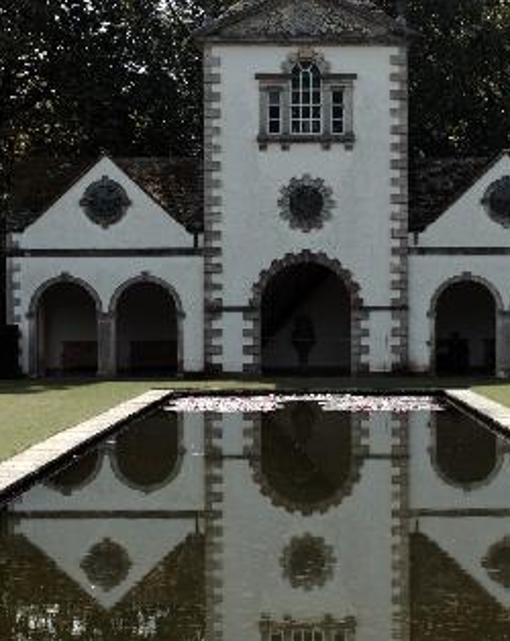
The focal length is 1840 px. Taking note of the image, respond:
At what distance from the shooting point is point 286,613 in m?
10.9

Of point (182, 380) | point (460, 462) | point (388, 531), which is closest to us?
point (388, 531)

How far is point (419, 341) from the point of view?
44.4 meters

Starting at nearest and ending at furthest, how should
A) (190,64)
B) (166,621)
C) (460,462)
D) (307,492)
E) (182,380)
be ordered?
(166,621), (307,492), (460,462), (182,380), (190,64)

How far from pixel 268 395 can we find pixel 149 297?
1217cm

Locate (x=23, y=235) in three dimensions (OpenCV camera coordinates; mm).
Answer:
(-5571, -2034, 44669)

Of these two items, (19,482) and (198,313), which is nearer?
(19,482)

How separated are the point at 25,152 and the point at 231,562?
3843cm

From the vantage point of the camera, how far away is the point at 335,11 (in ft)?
146

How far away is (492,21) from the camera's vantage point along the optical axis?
49636 mm

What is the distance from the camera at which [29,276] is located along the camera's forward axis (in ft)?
146

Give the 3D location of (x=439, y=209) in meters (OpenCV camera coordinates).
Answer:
(4.49, -2.70, 44.85)

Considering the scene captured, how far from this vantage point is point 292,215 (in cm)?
4448

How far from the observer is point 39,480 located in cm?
1868

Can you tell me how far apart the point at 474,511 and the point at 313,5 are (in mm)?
29943

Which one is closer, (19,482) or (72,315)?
(19,482)

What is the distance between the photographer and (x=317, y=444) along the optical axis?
23245mm

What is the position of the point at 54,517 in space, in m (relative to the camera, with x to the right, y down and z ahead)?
(-1.70, 1.67, 15.61)

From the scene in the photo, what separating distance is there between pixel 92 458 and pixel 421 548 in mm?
8413

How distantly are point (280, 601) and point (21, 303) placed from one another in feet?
111

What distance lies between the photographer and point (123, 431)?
1017 inches

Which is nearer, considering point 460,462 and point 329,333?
point 460,462

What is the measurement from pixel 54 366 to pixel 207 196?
6.23 m
